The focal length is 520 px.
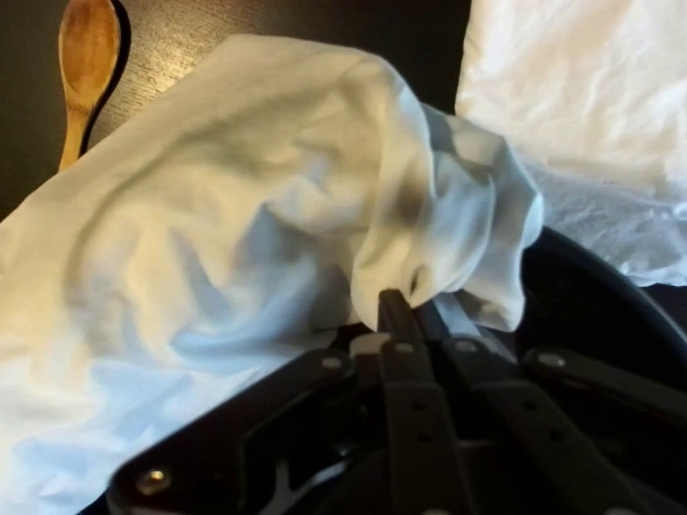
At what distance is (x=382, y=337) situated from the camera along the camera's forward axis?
143 mm

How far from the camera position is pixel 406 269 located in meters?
0.157

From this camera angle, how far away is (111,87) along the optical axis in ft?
1.336

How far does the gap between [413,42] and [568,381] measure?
1.096 ft

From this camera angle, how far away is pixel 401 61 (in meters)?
0.397

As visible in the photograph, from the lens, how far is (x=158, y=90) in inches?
16.03

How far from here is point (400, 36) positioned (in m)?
0.393

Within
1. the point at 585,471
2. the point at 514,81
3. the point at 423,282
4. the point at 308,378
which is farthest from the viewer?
the point at 514,81

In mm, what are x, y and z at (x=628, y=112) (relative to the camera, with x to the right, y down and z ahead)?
(201, -103, 385)

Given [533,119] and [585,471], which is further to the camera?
[533,119]

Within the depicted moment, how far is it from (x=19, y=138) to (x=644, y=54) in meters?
0.476

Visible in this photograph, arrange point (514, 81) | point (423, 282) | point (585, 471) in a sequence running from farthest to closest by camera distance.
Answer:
point (514, 81) → point (423, 282) → point (585, 471)

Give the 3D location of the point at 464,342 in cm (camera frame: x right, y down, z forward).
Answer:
(2.9, 2.1, 13.0)

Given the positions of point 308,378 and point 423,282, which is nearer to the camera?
point 308,378

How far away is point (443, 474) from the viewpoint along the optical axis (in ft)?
0.257

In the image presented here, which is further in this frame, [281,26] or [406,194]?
[281,26]

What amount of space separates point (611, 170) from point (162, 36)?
350 mm

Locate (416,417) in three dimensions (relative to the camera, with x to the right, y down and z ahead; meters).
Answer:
(0.013, 0.029, 0.095)

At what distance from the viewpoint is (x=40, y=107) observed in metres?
0.411

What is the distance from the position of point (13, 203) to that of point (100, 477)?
1.078ft

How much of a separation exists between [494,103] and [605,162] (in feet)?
0.298

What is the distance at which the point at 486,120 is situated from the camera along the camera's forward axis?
1.296ft
